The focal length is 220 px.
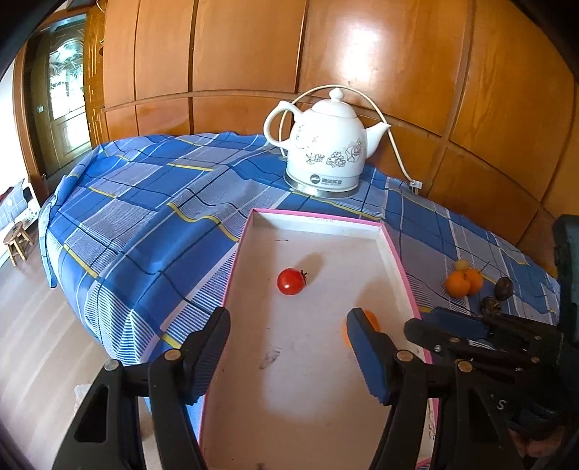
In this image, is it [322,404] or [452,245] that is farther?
[452,245]

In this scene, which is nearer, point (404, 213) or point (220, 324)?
point (220, 324)

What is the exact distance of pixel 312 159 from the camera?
1.154ft

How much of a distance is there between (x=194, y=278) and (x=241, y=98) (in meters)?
0.56

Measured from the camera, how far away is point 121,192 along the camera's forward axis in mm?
367

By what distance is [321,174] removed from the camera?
1.193ft

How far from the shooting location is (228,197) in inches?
13.56

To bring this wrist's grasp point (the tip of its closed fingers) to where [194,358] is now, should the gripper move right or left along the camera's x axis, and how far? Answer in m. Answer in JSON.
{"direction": "left", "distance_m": 0.035}

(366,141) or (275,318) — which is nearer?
(275,318)

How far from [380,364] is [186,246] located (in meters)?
0.23

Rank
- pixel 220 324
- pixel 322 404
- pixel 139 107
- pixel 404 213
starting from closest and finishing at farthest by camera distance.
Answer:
pixel 220 324 < pixel 322 404 < pixel 404 213 < pixel 139 107

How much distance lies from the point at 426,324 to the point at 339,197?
303mm

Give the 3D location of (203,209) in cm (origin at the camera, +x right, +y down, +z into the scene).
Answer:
(-13.3, -6.6, 32.7)

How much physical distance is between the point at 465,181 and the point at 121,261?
71.2 centimetres

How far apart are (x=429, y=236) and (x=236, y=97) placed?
611 mm

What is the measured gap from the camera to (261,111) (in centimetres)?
53.3

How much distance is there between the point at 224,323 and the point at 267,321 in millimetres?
107

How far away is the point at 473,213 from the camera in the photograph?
0.44 meters

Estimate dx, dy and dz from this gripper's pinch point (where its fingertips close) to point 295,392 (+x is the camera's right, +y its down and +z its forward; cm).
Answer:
(0.6, 8.1, 2.8)

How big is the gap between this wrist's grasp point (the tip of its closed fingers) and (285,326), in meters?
0.08

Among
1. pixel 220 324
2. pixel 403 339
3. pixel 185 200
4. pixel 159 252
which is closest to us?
pixel 220 324

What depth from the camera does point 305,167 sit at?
0.37 m

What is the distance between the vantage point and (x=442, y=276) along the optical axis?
0.28 metres

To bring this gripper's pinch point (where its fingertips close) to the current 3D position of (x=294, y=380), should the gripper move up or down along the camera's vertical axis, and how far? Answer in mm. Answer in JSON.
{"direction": "down", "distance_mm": 74}

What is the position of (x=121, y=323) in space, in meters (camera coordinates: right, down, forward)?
(-0.177, 0.077, 0.180)

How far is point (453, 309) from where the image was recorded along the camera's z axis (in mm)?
236

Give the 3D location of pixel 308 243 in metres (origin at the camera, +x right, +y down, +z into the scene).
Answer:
(0.027, -0.011, 0.292)
